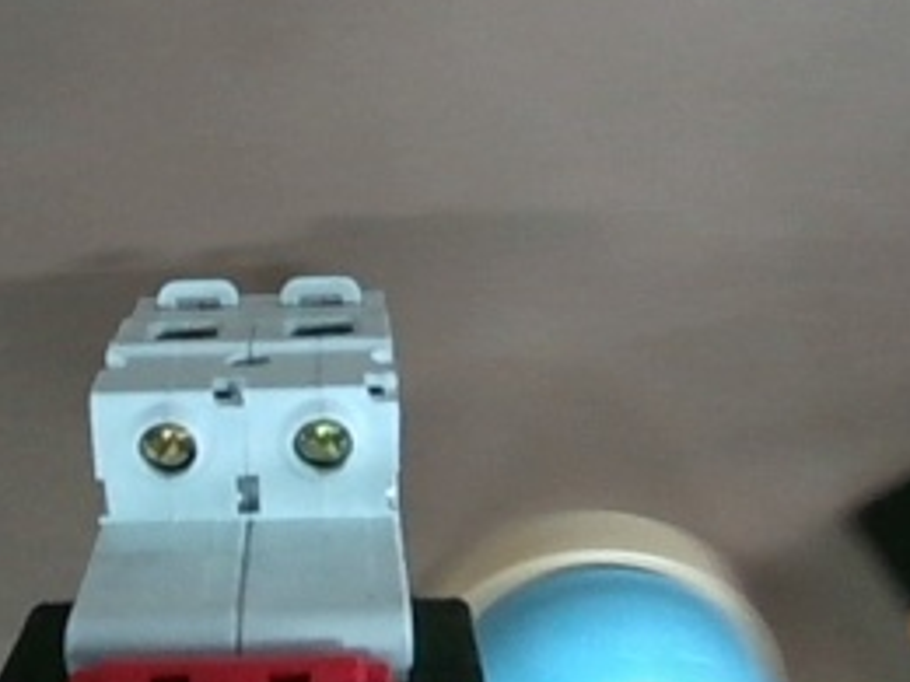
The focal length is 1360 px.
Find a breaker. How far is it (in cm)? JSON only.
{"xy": [243, 631], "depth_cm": 13.8}
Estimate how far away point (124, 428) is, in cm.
15.4
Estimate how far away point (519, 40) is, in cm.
21.0
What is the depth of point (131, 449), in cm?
15.4
